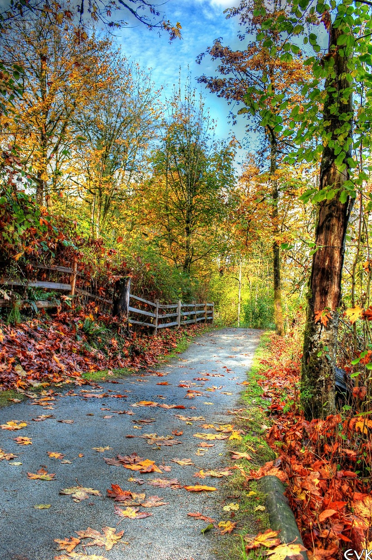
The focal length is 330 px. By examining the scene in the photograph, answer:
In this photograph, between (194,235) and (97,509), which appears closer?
(97,509)

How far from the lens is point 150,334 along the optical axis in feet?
35.7

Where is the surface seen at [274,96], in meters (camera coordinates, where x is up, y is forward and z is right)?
(1.93, 3.48, 0.94)

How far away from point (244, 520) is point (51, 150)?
1454 cm

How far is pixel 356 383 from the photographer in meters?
3.68

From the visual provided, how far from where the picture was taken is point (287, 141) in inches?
525

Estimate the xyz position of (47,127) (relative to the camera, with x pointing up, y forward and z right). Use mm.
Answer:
(6075, 13264, -5516)

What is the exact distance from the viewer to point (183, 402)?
521 centimetres

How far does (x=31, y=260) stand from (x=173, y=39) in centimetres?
432

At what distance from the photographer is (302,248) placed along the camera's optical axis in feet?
27.7

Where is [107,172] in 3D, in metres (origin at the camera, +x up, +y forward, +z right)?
(5.31, 16.36, -3.87)

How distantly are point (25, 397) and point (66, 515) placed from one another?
2.75 metres

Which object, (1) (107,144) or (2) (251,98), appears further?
(1) (107,144)

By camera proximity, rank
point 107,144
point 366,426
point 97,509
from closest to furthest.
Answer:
point 97,509 < point 366,426 < point 107,144

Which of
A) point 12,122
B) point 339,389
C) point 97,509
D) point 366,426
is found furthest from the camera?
point 12,122

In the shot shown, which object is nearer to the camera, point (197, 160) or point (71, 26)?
point (71, 26)

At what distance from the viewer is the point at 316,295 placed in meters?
4.16

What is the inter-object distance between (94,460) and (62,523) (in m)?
0.89

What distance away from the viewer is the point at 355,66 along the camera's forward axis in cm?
337

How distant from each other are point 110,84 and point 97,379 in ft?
45.9

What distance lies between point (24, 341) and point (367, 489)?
511 cm

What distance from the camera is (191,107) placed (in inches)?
655

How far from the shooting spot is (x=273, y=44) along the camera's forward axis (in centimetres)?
337
